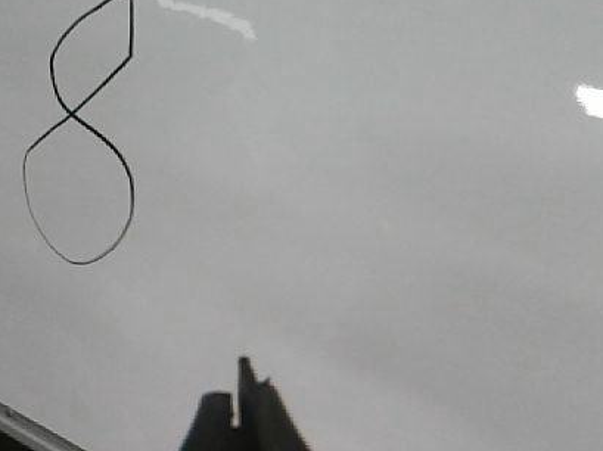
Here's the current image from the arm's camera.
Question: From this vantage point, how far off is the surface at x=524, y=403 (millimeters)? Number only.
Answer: 346

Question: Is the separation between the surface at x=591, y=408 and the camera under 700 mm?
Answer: yes

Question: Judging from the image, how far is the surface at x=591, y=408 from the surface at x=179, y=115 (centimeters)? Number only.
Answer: 25

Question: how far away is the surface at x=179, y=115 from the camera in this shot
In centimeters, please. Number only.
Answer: 41

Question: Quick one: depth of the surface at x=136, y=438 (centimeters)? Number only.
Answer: 44

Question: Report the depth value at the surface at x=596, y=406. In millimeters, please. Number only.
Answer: 334

